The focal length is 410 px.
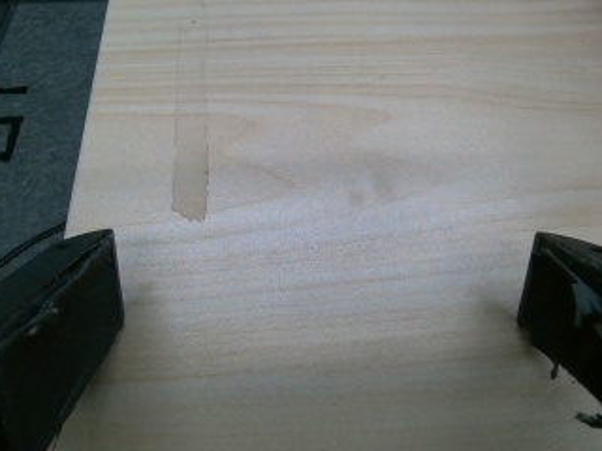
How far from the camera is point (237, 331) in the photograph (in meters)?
0.095

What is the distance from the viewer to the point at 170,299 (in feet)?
0.319

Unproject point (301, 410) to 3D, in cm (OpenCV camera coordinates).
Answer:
(0.0, 4.0, 8.8)

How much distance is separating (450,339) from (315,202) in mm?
47

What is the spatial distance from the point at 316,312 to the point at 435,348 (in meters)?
0.028

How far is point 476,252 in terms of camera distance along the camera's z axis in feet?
0.347

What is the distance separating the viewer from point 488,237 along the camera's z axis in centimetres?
10.8

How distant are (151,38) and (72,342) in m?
0.106

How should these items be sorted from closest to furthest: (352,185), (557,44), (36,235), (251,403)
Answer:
(251,403) → (352,185) → (557,44) → (36,235)

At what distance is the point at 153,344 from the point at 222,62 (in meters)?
0.089

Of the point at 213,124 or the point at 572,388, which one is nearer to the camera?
the point at 572,388

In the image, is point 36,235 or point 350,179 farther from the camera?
point 36,235

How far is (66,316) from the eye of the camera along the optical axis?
0.067 m

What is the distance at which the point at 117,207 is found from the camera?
107 millimetres

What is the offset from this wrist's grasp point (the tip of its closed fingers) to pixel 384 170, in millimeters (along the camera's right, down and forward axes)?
(18, -23, 1)

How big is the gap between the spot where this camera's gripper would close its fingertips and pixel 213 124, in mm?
48

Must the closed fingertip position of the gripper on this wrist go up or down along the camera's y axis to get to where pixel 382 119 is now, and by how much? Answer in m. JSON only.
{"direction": "up", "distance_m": 0.039}

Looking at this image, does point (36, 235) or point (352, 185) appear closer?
point (352, 185)

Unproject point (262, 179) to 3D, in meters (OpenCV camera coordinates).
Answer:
(-0.011, -0.013, 0.112)

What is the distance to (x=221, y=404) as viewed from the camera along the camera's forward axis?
88 mm

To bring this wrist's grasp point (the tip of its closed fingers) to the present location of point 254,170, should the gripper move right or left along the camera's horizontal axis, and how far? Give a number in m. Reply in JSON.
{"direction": "left", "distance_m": 0.018}

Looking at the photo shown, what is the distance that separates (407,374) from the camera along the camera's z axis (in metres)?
0.093

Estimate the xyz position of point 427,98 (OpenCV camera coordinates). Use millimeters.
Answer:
(39, -39, 127)

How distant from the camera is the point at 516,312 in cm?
9.9

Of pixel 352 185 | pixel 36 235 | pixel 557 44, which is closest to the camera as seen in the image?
pixel 352 185

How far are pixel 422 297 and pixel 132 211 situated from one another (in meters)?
0.077

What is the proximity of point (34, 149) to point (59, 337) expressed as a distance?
971 millimetres
